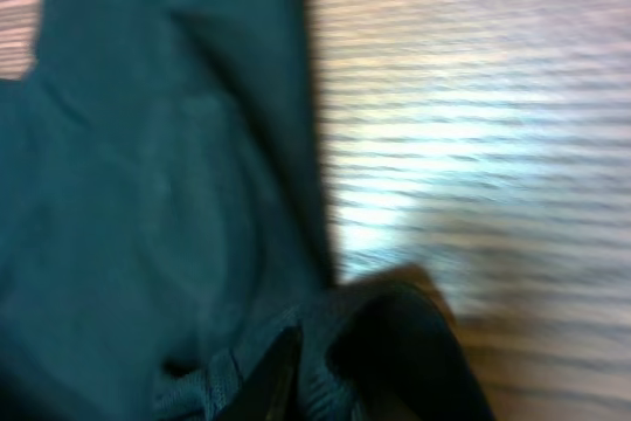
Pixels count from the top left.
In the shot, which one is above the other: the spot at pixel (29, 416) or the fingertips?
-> the fingertips
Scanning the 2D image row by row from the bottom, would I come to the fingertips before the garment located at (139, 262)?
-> yes
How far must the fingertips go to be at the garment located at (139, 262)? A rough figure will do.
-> 3 inches
